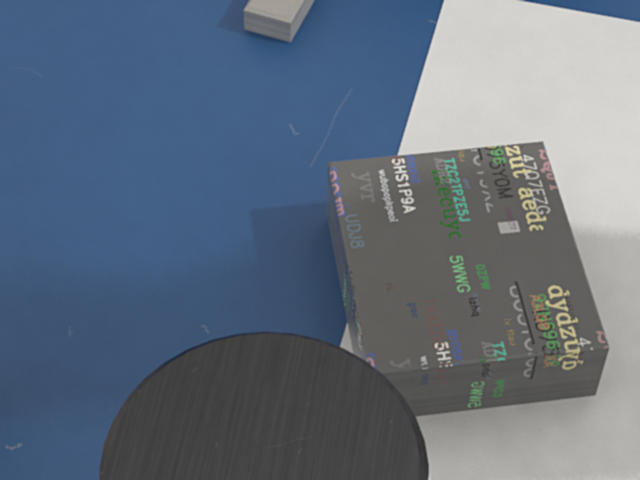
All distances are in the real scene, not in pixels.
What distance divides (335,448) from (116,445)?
4.4 cm

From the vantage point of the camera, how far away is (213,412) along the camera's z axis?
0.30 meters

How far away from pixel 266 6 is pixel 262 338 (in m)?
0.26

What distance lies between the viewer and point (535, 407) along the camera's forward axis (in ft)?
1.49

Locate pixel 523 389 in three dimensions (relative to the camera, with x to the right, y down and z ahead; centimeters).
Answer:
(6.2, 4.5, 44.8)

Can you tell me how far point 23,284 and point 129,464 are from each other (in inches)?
7.88

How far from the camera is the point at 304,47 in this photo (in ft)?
1.81

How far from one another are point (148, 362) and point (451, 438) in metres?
0.10

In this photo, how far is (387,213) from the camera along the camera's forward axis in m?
0.47

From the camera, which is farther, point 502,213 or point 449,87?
point 449,87

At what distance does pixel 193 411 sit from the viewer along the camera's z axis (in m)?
0.30

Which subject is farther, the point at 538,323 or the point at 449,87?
the point at 449,87

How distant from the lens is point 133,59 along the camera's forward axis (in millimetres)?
548

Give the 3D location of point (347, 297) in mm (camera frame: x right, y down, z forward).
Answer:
(9, 18, 465)

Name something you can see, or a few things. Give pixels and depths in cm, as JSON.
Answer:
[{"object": "box", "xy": [465, 278], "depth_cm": 45.1}]

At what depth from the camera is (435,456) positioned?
44.4cm

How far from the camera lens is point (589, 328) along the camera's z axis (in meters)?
0.44

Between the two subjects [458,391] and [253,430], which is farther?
[458,391]
